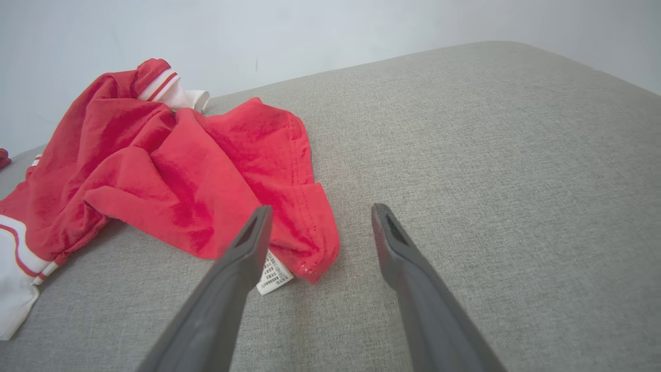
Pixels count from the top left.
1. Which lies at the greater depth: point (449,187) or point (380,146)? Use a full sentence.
Between point (380,146) and point (449,187), the one that lies farther from the camera is point (380,146).
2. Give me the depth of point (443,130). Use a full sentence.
In camera coordinates, point (443,130) has a depth of 8.5 in.
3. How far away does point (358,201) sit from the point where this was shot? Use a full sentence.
Seen from the camera, point (358,201) lies at a depth of 7.1 in.
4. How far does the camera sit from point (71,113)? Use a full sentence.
Along the camera's viewing axis, point (71,113) is 9.6 in out.
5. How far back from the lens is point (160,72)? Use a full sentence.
The z-distance from the camera to point (160,72) is 11.1 in.
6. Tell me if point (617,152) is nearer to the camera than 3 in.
No.
